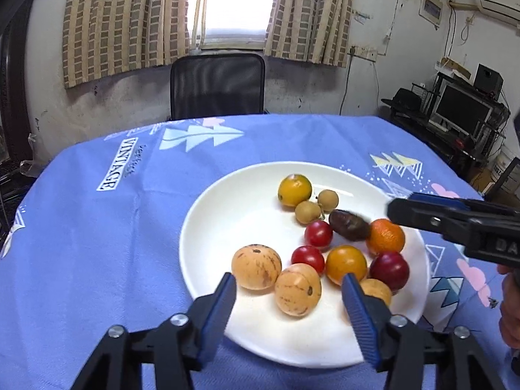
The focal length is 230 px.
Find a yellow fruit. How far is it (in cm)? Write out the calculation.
Pixel: (295, 189)
Edge pixels: (278, 199), (309, 181)
Size in pixels = √((309 - 278)² + (199 - 181)²) = 36 px
Real size ≈ 4.2 cm
Distance = focal length × real size / size in pixels = 230 × 4.2 / 36 = 26.8 cm
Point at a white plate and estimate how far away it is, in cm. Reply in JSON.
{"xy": [239, 210], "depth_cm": 25.9}
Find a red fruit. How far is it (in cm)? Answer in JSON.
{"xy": [390, 267], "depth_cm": 18.8}
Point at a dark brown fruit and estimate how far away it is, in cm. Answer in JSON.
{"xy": [353, 227], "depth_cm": 21.1}
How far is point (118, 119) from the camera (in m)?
0.894
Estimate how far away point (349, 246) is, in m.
0.198
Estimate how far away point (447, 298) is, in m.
0.209
